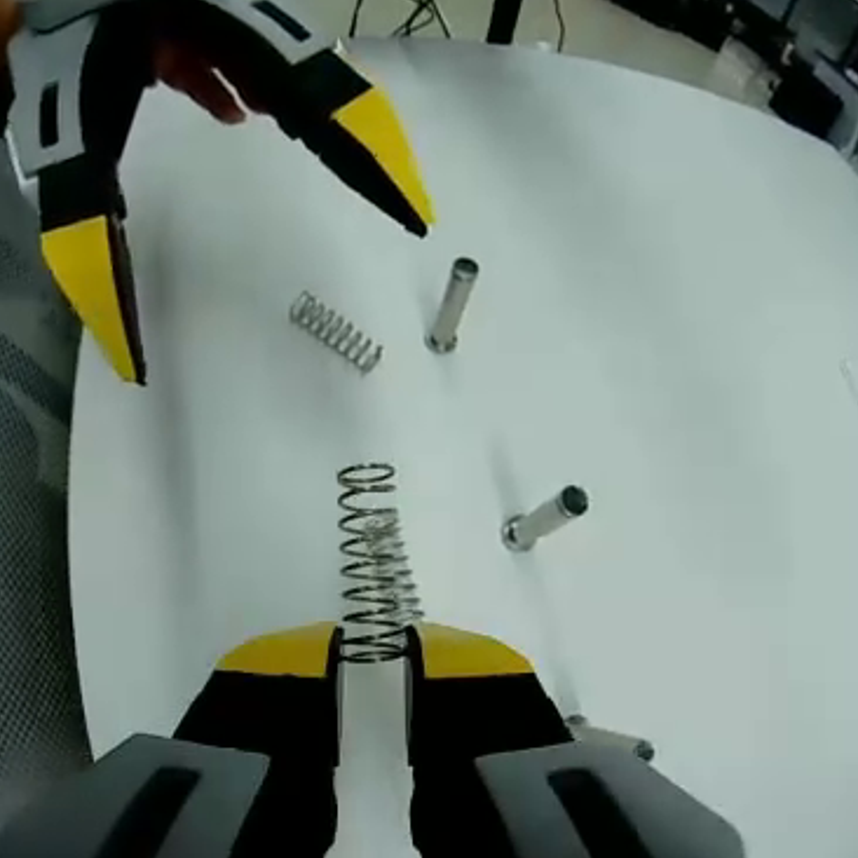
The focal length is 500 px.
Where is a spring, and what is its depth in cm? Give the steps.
Location: (319, 319)
Opposite edges: (296, 303), (377, 362)
Apparent span = sqrt((377 - 296)^2 + (362 - 303)^2) = 100 px
True span ≈ 5.3 cm
Depth = focal length * true span / apparent span = 500 * 5.3 / 100 = 26.5 cm
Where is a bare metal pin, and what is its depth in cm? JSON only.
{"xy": [460, 284], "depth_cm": 20.4}
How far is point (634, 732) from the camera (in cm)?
17.1
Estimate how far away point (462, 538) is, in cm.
21.2
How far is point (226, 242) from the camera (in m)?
0.282
